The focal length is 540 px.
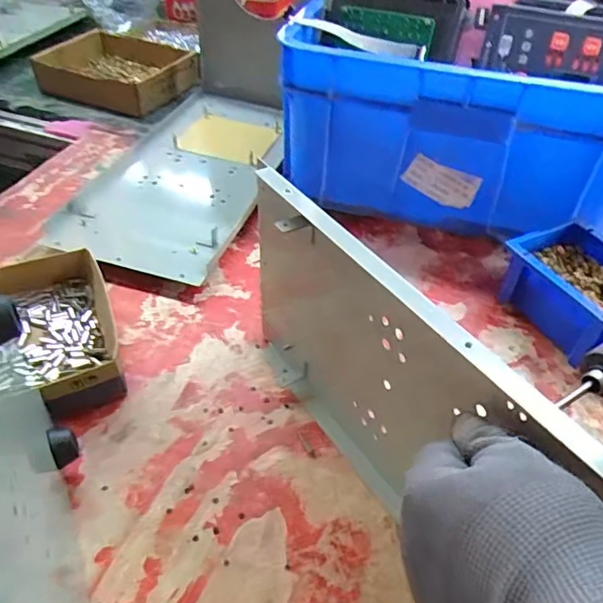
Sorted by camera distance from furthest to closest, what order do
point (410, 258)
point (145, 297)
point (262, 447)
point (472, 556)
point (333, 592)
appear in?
point (410, 258)
point (145, 297)
point (262, 447)
point (333, 592)
point (472, 556)

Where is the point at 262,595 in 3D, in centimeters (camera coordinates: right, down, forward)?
(-2.7, 20.2, 36.8)

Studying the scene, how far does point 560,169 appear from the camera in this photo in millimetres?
568

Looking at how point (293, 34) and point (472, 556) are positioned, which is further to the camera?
point (293, 34)

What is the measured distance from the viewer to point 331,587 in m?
0.374

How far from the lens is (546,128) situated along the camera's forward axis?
54.4cm

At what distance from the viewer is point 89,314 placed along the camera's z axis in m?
0.524

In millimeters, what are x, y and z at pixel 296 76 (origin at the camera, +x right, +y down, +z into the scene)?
(-5, -238, 566)

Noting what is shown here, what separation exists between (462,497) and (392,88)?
1.479ft

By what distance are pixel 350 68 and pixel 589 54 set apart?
0.265 m

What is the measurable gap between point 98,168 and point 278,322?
35.8 cm

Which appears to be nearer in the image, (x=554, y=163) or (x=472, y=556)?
(x=472, y=556)

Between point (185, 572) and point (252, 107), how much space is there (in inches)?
26.70

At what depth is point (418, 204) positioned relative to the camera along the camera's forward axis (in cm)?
64.6

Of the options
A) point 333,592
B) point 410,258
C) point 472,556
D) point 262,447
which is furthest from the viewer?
point 410,258

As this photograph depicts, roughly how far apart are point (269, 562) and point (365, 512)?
0.081 metres

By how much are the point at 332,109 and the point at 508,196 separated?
221 millimetres

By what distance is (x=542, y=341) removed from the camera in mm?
551

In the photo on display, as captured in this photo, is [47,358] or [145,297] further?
[145,297]

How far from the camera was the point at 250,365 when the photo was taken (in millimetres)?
508

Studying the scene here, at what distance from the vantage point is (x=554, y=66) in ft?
1.916

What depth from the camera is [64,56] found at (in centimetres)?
84.0

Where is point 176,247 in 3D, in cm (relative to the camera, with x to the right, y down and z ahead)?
(-13.8, -5.9, 59.2)
